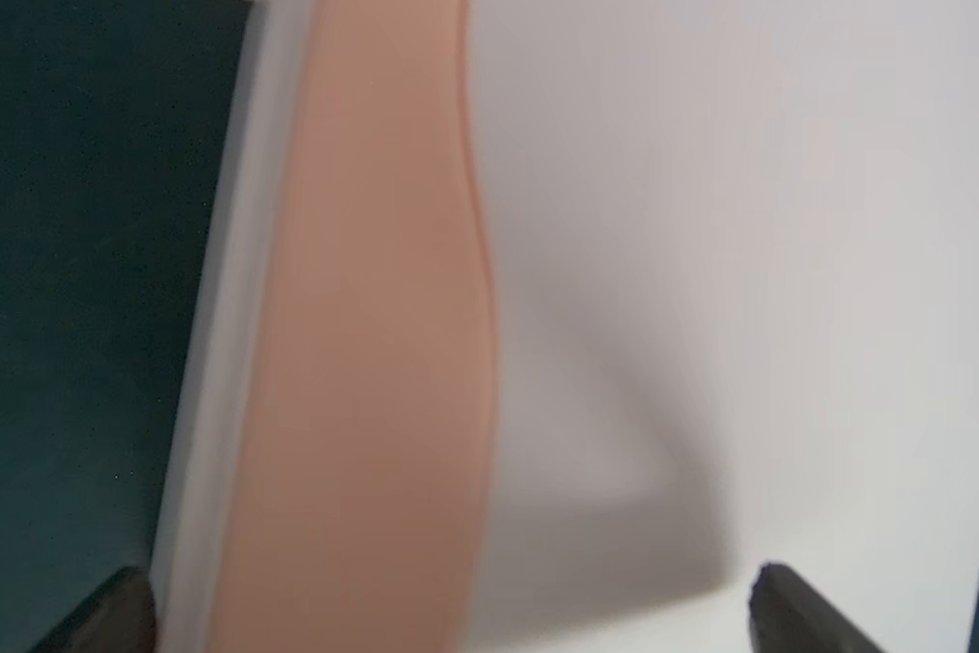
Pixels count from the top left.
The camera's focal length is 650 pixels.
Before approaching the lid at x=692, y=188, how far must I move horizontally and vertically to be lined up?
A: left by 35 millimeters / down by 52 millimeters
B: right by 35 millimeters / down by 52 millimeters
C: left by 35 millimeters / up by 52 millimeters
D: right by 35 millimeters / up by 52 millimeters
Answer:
D: right by 35 millimeters / up by 52 millimeters
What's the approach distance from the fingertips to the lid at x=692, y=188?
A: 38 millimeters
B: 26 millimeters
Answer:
B: 26 millimeters
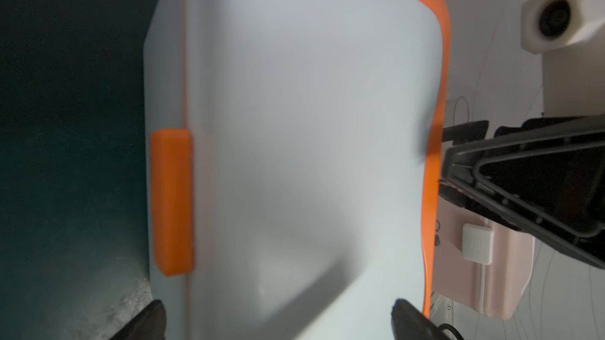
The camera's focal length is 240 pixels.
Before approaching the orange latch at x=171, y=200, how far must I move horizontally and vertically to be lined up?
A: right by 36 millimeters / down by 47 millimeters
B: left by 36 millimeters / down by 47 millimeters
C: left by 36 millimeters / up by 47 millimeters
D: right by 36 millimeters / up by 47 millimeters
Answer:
C: left by 36 millimeters / up by 47 millimeters
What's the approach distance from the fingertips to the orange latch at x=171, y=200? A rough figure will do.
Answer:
7 millimeters
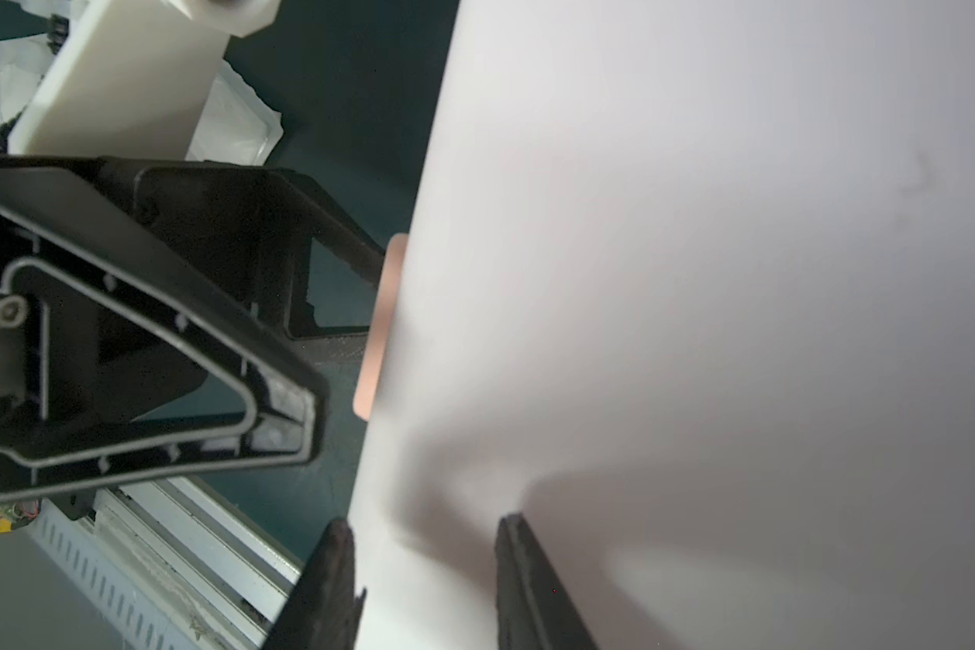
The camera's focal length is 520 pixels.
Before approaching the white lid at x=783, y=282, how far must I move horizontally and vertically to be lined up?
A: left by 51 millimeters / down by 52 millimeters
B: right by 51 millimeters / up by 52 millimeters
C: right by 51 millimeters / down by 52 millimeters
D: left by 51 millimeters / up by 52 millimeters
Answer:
B: right by 51 millimeters / up by 52 millimeters
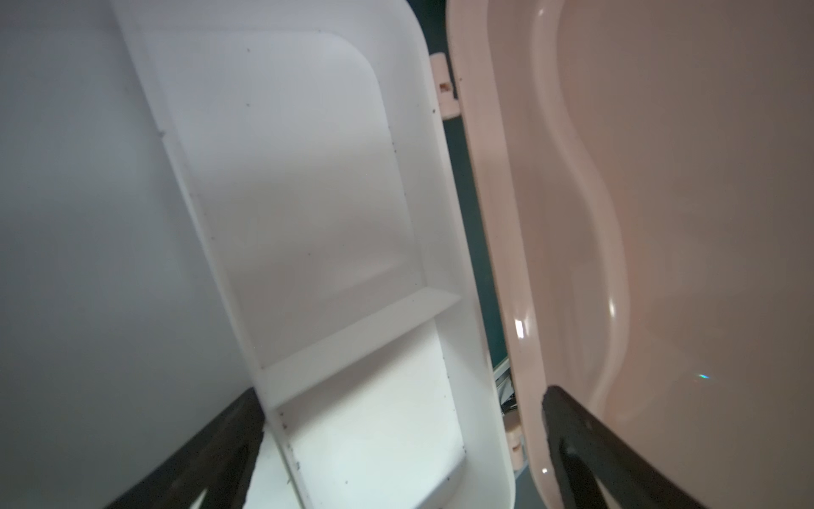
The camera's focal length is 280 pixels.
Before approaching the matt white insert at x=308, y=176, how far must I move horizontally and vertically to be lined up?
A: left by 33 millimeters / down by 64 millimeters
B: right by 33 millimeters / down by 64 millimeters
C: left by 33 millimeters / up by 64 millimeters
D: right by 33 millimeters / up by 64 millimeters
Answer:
C: left by 33 millimeters / up by 64 millimeters
